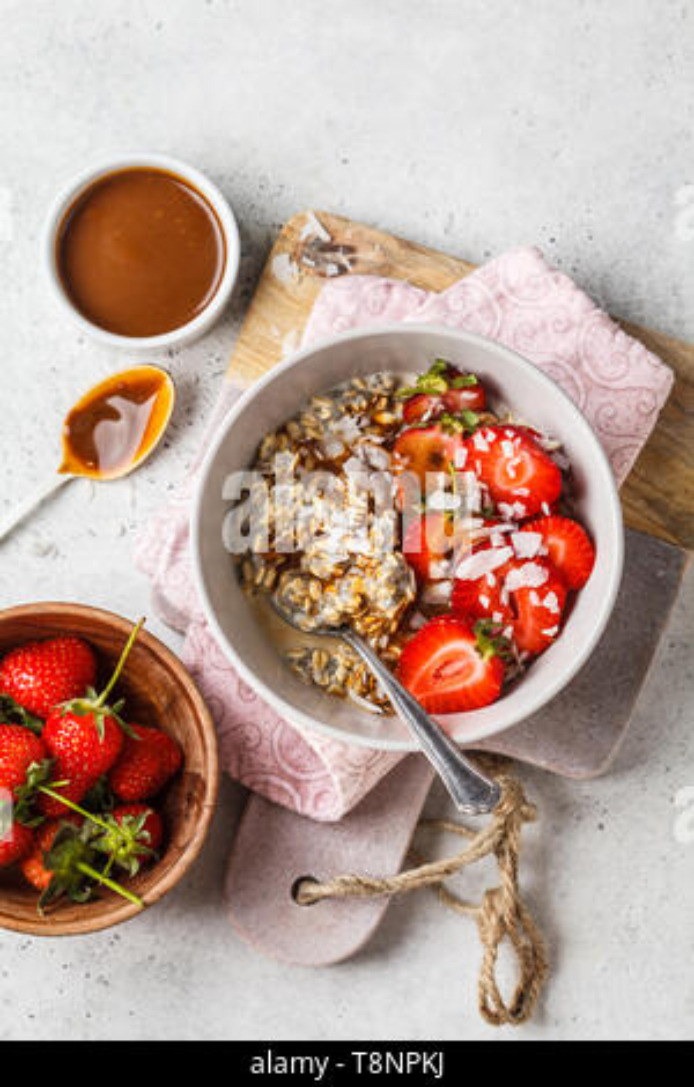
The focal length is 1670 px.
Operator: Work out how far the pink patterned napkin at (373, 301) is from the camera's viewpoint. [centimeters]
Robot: 68.2 centimeters.
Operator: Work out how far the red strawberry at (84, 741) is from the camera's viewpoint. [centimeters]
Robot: 63.5 centimeters.
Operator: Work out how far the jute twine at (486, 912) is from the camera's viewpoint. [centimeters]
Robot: 69.7 centimeters.
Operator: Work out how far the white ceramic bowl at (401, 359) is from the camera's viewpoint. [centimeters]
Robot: 63.6 centimeters.
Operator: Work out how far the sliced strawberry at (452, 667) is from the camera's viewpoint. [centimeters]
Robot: 60.3 centimeters.
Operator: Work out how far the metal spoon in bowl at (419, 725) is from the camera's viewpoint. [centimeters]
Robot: 59.2 centimeters.
